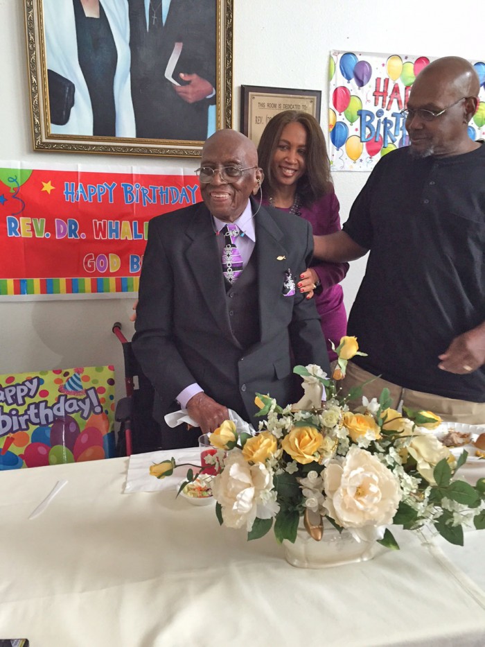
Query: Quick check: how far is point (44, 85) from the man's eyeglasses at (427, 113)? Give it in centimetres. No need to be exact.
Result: 120 centimetres
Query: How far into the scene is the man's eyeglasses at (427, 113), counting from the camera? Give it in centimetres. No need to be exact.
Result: 176 centimetres
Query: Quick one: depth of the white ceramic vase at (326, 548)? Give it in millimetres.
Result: 1250 millimetres
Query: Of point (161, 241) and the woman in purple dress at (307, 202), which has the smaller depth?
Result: point (161, 241)
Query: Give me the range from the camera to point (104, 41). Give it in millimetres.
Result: 2261 millimetres
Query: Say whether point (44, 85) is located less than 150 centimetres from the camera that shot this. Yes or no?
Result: no
